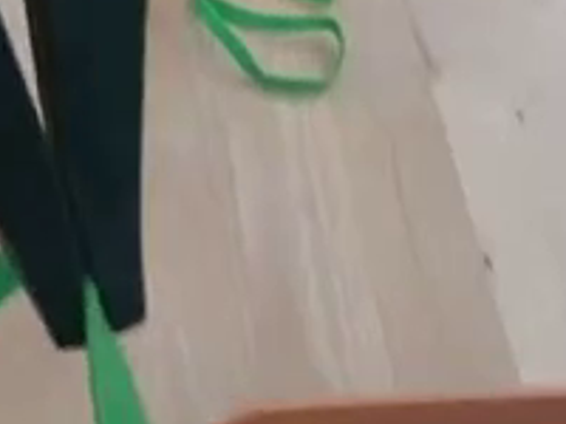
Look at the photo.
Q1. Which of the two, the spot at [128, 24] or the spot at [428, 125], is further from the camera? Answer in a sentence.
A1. Comparing the spot at [428, 125] and the spot at [128, 24], the more distant object is the spot at [428, 125].

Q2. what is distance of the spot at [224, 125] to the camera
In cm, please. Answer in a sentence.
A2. As far as I can tell, the spot at [224, 125] is 35.9 cm from the camera.

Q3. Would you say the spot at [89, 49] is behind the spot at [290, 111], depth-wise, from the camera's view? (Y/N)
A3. N

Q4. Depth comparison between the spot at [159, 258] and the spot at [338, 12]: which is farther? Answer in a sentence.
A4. Of the spot at [159, 258] and the spot at [338, 12], the one farther from the camera is the spot at [338, 12].

